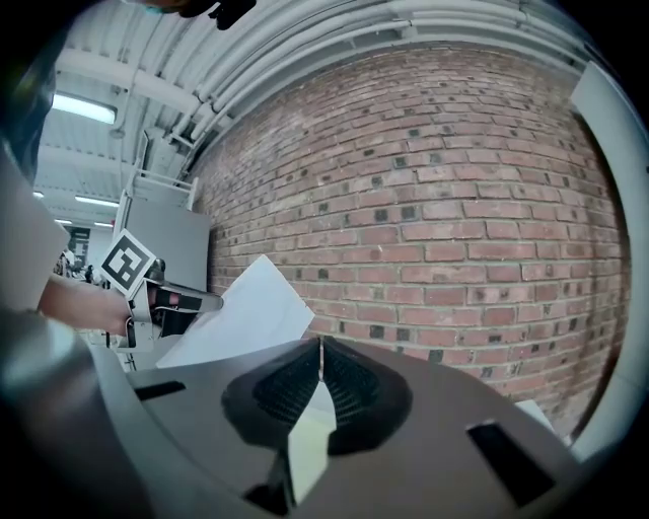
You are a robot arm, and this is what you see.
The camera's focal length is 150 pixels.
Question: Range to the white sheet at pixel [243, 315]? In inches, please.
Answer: ~9.6 inches

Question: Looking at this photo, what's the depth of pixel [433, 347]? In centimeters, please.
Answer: ~33.9 centimeters

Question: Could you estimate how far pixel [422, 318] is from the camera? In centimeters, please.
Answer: ~36.4 centimeters

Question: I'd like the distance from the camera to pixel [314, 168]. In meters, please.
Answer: ~0.555 meters

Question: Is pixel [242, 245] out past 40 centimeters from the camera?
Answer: Yes

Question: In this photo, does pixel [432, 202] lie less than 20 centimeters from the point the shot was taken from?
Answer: No

